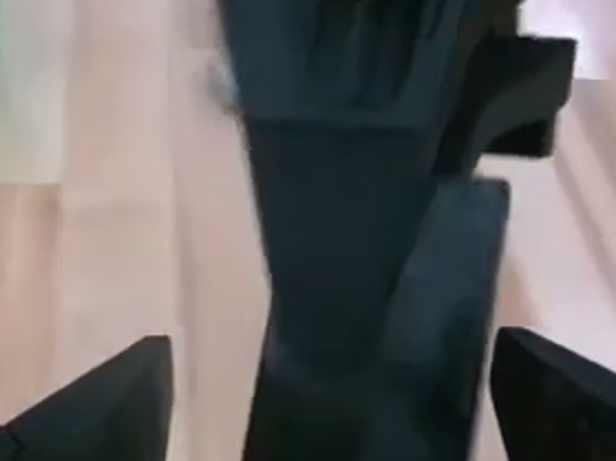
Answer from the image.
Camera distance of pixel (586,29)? Roughly 394 millimeters.
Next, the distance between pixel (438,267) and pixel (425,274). Roughly 2 millimeters.
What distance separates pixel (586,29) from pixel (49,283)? Roughly 310 millimeters.
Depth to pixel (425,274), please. Roughly 111 millimeters.
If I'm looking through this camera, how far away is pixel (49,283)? Roughly 247 millimeters.
